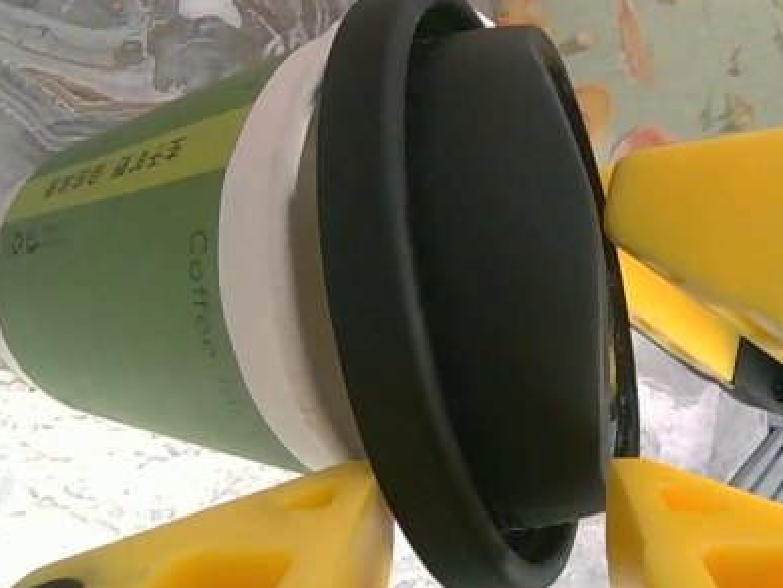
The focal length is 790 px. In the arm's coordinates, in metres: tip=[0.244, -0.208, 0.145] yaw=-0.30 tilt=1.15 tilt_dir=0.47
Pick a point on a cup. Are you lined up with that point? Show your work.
Cup: at (135, 264)
Going straight down, the gripper lands at: (498, 504)
Offset right in the picture ≈ -0.013 m
Offset up in the picture ≈ 0.032 m
Picture right, in the arm's axes = (cos(yaw), sin(yaw)) = (cos(-0.30), sin(-0.30)) = (0.955, -0.296)
Picture up, in the arm's axes = (-sin(yaw), cos(yaw)) = (0.296, 0.955)
Move = offset right * picture right + offset up * picture up = -0.013 * (0.955, -0.296) + 0.032 * (0.296, 0.955) = (-0.003, 0.034) m
Goal = tip + move = (0.244, -0.208) + (-0.003, 0.034) = (0.241, -0.174) m
Distance to move = sqrt((-0.003)^2 + 0.034^2) = 0.034 m
Lined up (within 0.02 m)? 0.034 >= 0.02, so no
